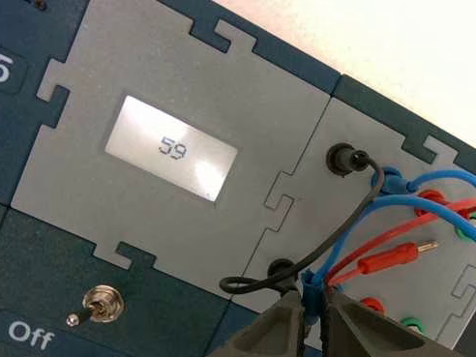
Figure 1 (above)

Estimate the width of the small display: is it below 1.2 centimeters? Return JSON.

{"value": false}

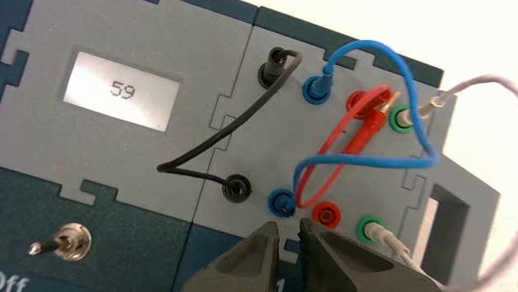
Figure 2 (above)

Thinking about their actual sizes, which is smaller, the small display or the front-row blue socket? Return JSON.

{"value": "front-row blue socket"}

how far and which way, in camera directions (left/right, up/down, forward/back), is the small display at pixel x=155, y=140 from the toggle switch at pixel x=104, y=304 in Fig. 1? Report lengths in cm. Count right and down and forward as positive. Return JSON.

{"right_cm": 2.3, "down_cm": -6.9, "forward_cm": -0.4}

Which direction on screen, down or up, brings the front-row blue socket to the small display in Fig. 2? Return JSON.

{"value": "up"}

